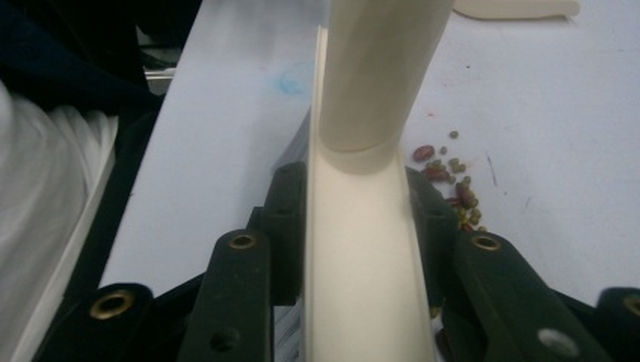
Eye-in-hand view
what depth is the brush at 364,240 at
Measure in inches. 3.2 in
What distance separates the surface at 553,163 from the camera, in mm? 191 mm
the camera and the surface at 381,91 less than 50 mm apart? Nope
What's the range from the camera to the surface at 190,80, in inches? 9.5 in
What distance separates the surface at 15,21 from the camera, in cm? 21.4 cm
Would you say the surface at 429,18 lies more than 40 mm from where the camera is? Yep
